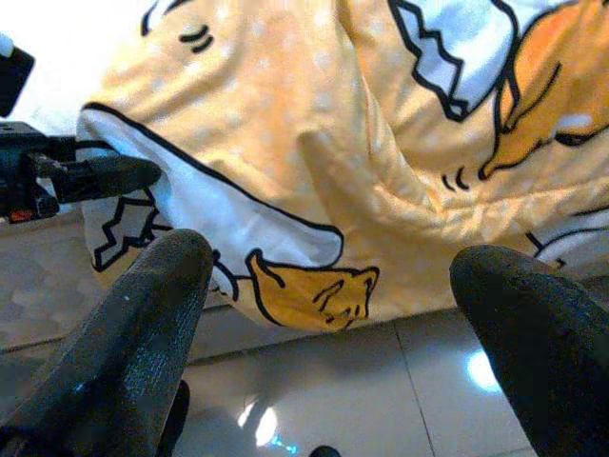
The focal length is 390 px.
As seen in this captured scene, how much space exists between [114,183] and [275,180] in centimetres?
11.2

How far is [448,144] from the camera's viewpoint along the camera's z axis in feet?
1.053

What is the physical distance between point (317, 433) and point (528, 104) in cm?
61.4

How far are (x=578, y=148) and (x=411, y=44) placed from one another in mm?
182

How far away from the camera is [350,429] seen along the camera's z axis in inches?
26.67

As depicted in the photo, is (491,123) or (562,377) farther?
(491,123)

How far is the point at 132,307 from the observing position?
64 millimetres

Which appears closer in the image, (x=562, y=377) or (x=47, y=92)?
(x=562, y=377)

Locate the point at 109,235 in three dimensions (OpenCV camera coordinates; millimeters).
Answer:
(-165, 7, 329)

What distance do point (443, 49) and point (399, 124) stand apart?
63 mm

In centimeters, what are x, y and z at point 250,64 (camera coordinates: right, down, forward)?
(-3.8, -11.6, 27.5)

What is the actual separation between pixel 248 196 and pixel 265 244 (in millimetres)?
47

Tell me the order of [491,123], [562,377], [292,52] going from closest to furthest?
[562,377]
[292,52]
[491,123]

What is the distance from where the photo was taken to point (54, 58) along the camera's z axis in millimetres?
309

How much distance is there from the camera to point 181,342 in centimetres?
8.0

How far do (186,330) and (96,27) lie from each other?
0.331 metres

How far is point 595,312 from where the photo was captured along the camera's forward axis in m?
0.064

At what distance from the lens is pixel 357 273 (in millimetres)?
381

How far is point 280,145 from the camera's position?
0.910 feet

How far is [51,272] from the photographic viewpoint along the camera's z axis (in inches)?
14.89

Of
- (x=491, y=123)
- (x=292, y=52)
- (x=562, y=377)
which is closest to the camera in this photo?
(x=562, y=377)

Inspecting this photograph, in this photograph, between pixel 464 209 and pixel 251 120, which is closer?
pixel 251 120

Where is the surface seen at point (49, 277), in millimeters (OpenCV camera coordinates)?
(-254, 50, 386)
